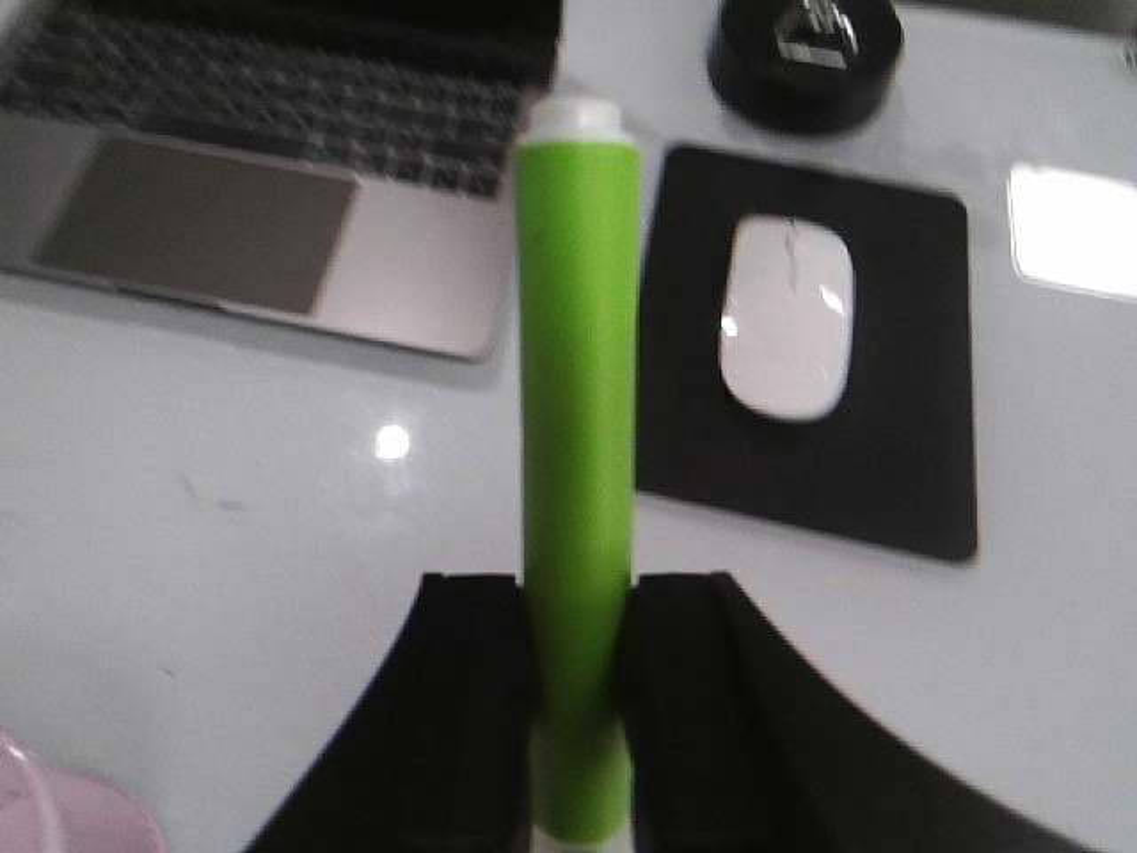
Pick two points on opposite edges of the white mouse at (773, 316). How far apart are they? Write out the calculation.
True size: about 6.0 cm
Edge pixels: (724, 310), (852, 327)
Size in pixels = sqrt((852 - 724)^2 + (327 - 310)^2) = 129 px
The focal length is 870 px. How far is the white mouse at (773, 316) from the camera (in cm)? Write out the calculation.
Distance from the camera = focal length * true size / size in pixels = 870 * 6.0 / 129 = 40.5 cm
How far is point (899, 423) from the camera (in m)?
0.408
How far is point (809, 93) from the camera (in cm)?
47.7
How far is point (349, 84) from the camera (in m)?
0.489
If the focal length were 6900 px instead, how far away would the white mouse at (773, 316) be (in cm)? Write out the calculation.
Distance from the camera = focal length * true size / size in pixels = 6900 * 6.0 / 129 = 320.9 cm
